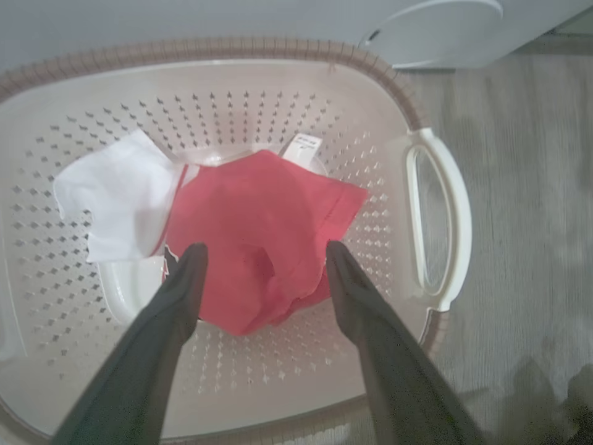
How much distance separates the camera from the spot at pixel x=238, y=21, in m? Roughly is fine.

0.19

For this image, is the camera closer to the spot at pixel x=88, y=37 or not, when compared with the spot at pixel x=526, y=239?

Yes.

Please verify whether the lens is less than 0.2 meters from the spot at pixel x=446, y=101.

No.

